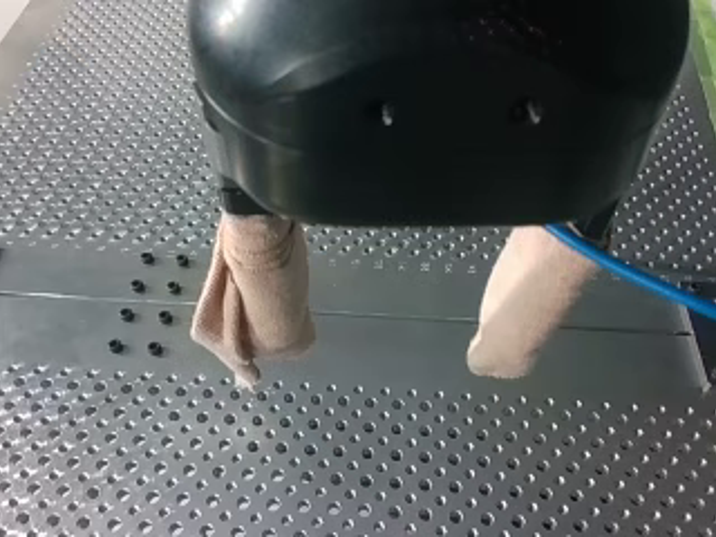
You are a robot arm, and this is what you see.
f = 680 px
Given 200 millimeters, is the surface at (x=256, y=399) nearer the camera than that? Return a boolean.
False
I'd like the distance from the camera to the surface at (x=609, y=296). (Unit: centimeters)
55.9 centimeters
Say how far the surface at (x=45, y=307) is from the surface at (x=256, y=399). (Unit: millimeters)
195 millimeters
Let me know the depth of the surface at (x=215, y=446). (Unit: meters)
0.471 meters
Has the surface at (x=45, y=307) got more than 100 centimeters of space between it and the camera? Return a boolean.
False
